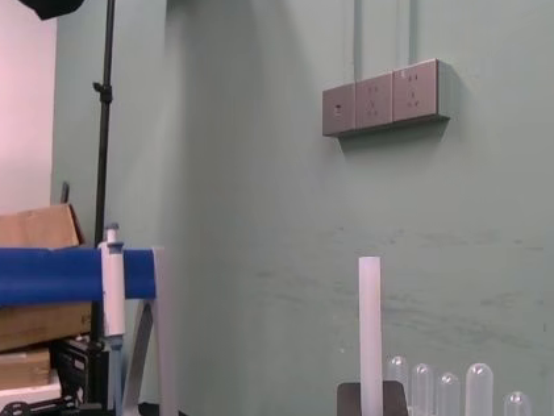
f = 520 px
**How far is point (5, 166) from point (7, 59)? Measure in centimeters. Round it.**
50 centimetres

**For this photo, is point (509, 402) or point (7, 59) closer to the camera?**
point (509, 402)

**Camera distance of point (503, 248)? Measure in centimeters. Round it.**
69 centimetres

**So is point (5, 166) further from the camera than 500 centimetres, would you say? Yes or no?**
no

